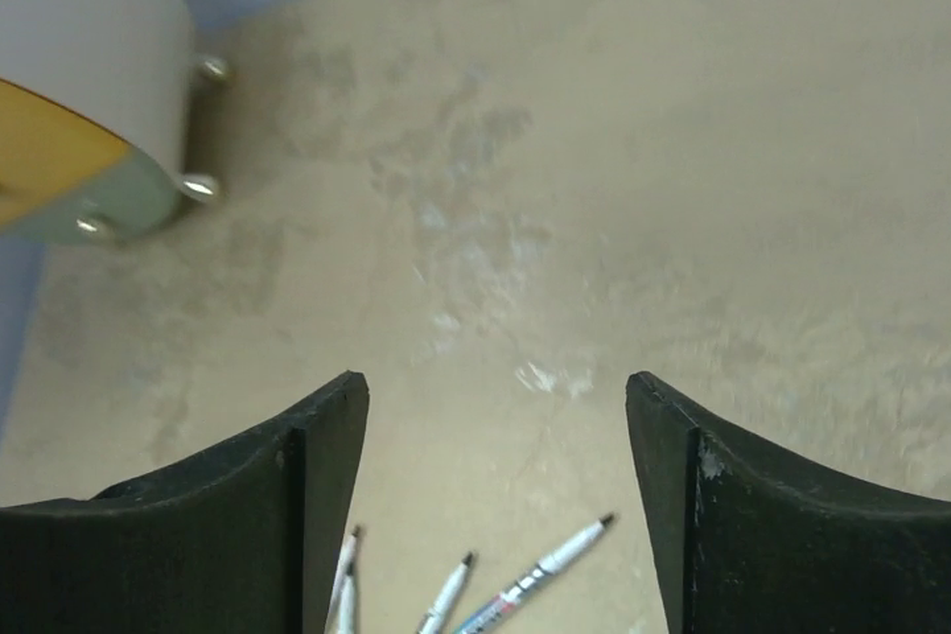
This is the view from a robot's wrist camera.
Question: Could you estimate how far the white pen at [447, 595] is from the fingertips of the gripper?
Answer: 20.4cm.

